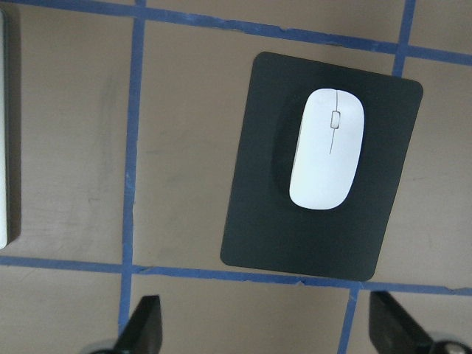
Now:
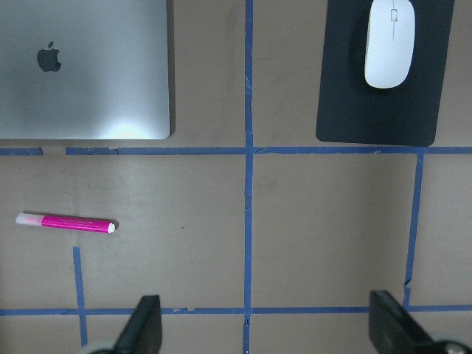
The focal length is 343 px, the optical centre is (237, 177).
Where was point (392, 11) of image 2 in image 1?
[334, 114]
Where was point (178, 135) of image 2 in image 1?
[24, 241]
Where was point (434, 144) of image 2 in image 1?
[372, 279]
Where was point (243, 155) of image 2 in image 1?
[119, 275]
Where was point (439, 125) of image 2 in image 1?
[381, 256]
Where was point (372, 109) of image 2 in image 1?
[298, 231]
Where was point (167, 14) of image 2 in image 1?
[8, 76]
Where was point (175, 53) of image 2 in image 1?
[22, 131]
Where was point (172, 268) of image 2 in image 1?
out of view
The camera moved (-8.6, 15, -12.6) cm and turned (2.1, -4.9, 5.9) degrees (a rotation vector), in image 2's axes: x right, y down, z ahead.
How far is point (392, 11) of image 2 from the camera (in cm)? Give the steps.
Same point in image 1: (334, 114)
Lens distortion: small
Corrected for the turn = (334, 114) rotated by (-2.1, 4.9, -5.9) degrees = (359, 114)
Parallax in y = 114 - 11 = 103 px
Pixels from centre = 114 - 177 = -63 px
Depth = (focal length · move down - pixels from centre · move ahead) / parallax = (343 · 15 - (-63) · (-12.6)) / 103 = (5145 - 793.8) / 103 = 4351.2 / 103 = 42.2 cm
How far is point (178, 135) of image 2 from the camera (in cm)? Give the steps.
Same point in image 1: (24, 241)
Lens distortion: small
Corrected for the turn = (24, 241) rotated by (-2.1, 4.9, -5.9) degrees = (69, 270)
Parallax in y = 270 - 135 = 135 px
Pixels from centre = 270 - 177 = 93 px
Depth = (focal length · move down - pixels from centre · move ahead) / parallax = (343 · 15 - 93 · (-12.6)) / 135 = (5145 - (-1171.8)) / 135 = 6316.8 / 135 = 46.8 cm
